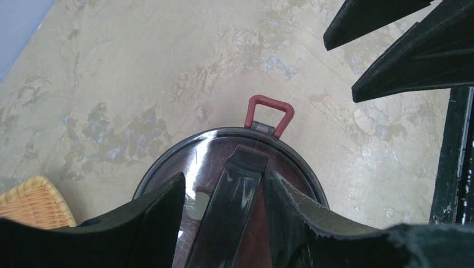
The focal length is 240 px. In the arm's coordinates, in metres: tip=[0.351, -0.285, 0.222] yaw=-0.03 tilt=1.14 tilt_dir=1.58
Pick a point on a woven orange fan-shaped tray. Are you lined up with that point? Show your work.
Woven orange fan-shaped tray: pixel (33, 205)
Going straight down, the gripper lands at: (228, 174)
Gap right in the picture ≈ -0.291 m
Gap up in the picture ≈ -0.019 m
Picture right, in the arm's axes = (cos(yaw), sin(yaw)) = (cos(-0.03), sin(-0.03)) = (1.000, -0.030)
Picture up, in the arm's axes = (-sin(yaw), cos(yaw)) = (0.030, 1.000)
Move = gap right × picture right + gap up × picture up = -0.291 × (1.000, -0.030) + (-0.019) × (0.030, 1.000) = (-0.292, -0.010) m
New position = tip + move = (0.351, -0.285) + (-0.292, -0.010) = (0.059, -0.295) m
Distance to move = √((-0.292)² + (-0.010)²) = 0.292 m
Lined up (within 0.02 m)? 0.292 ≥ 0.02, so no
